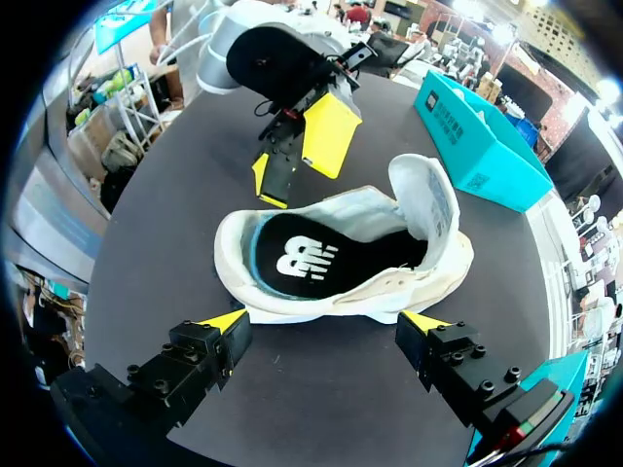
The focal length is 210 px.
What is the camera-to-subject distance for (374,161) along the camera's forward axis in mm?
333

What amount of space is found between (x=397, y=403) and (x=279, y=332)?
0.166 metres

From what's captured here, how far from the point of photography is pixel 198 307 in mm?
194

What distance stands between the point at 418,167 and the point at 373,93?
543mm

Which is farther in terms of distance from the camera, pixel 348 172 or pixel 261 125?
pixel 261 125

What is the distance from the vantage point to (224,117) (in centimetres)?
34.9

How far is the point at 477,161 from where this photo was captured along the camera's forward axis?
271 mm

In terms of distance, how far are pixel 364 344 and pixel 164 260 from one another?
27.0cm

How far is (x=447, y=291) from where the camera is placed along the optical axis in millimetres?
193

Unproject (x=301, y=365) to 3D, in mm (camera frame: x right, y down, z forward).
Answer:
(-25, 133, 186)

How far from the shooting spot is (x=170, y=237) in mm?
223

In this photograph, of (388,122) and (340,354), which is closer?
(340,354)

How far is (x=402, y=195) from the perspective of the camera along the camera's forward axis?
0.143 metres

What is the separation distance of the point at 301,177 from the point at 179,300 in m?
0.237

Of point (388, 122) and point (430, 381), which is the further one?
point (388, 122)

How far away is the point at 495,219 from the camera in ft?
1.080

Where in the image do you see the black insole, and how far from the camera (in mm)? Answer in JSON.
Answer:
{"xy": [303, 257], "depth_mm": 161}

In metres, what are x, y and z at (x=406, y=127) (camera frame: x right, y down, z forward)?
(0.195, -0.267, 0.412)
